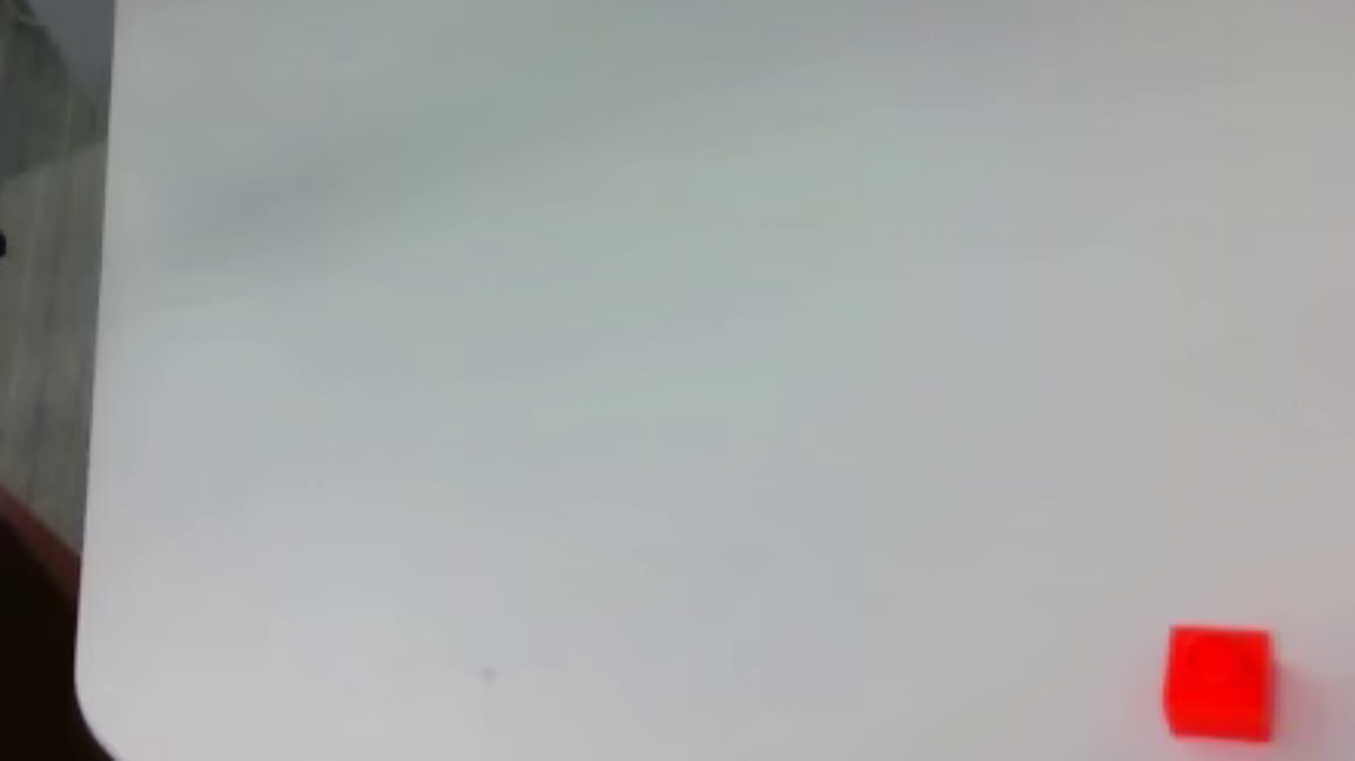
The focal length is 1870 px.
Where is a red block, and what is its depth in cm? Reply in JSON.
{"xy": [1217, 669], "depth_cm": 30.3}
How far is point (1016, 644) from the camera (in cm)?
33.2
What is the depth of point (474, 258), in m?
0.474
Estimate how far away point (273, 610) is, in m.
0.411
